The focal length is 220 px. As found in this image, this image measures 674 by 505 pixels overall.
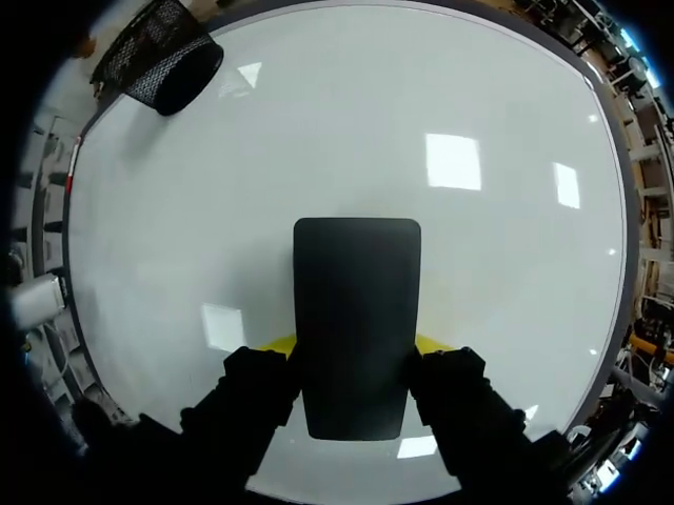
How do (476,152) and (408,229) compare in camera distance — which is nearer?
(408,229)

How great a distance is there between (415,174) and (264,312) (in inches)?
4.53

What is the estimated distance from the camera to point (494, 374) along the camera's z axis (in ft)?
0.372

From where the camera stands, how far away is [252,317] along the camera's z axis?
0.121m

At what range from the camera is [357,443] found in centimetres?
12.7

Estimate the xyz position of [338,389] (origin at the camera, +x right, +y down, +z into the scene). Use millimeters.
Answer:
(-5, 59, 82)

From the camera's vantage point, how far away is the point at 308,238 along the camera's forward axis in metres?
0.081

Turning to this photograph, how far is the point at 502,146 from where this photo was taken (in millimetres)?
103

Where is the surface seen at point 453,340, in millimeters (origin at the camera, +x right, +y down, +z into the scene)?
(61, 52, 114)

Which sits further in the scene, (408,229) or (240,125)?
(240,125)

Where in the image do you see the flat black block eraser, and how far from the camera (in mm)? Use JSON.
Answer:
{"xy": [357, 327], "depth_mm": 81}

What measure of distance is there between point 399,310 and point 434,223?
0.176 ft

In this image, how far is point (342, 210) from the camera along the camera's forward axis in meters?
0.113

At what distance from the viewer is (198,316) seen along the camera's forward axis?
12.5cm

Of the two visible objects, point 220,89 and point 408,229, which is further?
point 220,89

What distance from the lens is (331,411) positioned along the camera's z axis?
8.2cm

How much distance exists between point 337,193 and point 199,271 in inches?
4.06

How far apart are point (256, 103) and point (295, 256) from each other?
110mm
